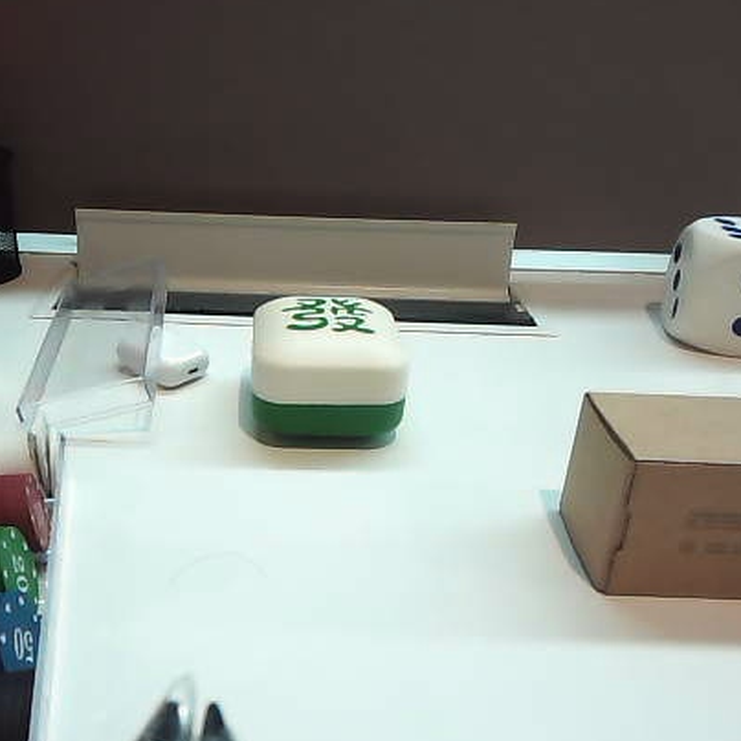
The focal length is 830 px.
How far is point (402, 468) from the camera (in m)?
0.451
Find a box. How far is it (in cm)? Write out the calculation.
Pixel: (696, 494)
Edge pixels: (698, 595), (705, 397)
Apparent size = √((705 - 698)² + (595 - 397)²) = 198 px
Physical size ≈ 8.9 cm
Distance from the camera = focal length · physical size / apparent size = 830 · 8.9 / 198 = 37.3 cm
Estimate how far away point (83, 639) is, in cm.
33.1
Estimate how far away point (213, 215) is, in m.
0.699
